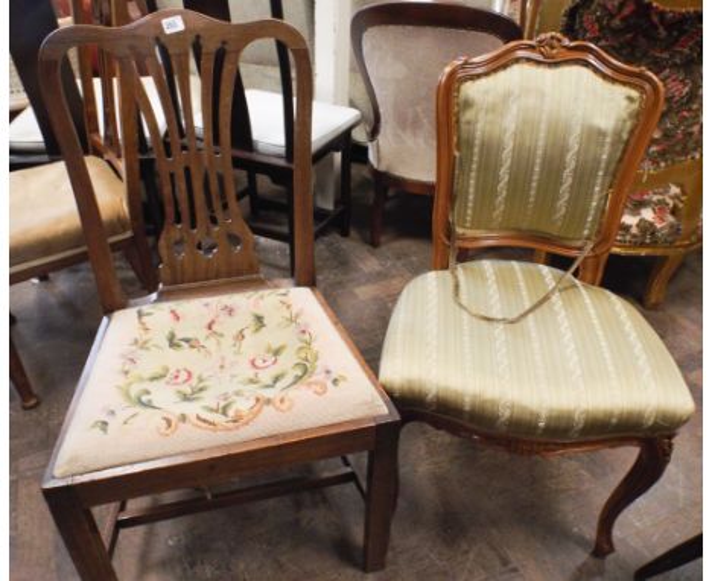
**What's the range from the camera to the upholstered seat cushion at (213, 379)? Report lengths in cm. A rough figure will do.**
Close to 122 centimetres.

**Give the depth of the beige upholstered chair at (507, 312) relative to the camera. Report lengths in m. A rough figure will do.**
It's 1.37 metres away.

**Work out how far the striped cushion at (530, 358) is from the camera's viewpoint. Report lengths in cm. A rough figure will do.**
127 centimetres.

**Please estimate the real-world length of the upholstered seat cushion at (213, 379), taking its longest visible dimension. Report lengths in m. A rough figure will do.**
Maybe 0.42 metres.

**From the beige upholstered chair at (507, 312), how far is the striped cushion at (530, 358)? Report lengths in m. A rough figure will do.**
Somewhere around 0.12 metres.

